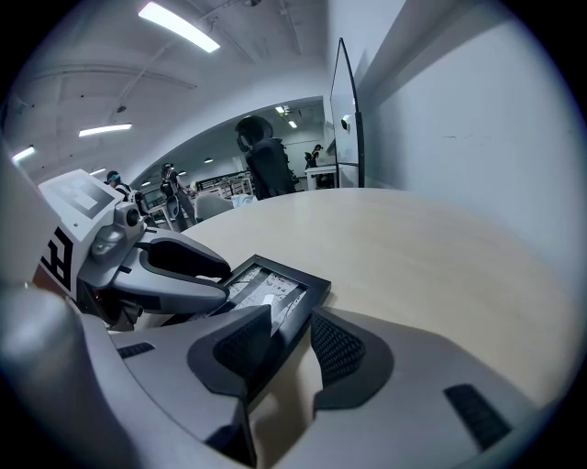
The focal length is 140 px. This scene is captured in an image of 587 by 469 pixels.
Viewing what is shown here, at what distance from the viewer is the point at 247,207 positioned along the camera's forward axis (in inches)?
22.43

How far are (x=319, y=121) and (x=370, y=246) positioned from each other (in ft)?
15.98

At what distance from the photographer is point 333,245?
234mm

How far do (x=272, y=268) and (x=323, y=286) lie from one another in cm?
6.1

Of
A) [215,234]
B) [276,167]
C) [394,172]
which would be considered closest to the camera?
[215,234]

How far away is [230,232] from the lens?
359mm

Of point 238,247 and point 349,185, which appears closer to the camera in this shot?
point 238,247

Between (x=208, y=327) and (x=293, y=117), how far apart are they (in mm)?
5050

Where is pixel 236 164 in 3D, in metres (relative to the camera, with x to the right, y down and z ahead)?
(-1.657, -2.166, 3.745)

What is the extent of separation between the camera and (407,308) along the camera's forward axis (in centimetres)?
10.7

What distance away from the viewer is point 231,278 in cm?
15.5

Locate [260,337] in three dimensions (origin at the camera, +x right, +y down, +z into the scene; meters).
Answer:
(-0.023, 0.076, 0.087)

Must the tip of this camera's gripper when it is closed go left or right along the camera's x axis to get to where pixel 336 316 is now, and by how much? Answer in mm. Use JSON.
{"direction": "right", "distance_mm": 37}

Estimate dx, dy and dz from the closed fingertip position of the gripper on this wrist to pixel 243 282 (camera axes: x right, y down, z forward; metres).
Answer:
(-0.048, 0.002, 0.044)

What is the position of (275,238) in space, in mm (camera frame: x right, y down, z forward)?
(-32, 6, 287)

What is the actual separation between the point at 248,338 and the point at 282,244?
19.6cm

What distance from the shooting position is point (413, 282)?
13.0 centimetres

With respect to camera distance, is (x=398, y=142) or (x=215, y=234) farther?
(x=398, y=142)

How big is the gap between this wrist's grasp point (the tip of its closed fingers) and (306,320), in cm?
3.0

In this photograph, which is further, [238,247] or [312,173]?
[312,173]

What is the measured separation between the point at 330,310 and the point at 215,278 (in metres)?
0.15

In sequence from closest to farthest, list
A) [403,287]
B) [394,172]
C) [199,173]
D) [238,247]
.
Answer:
[403,287] < [238,247] < [394,172] < [199,173]

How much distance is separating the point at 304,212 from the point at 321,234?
0.465 feet

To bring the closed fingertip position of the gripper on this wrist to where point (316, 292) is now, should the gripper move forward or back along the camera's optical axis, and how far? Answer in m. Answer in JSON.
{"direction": "forward", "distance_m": 0.021}

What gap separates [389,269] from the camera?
158 mm

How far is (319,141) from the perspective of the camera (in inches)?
151.07

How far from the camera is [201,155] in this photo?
11.573ft
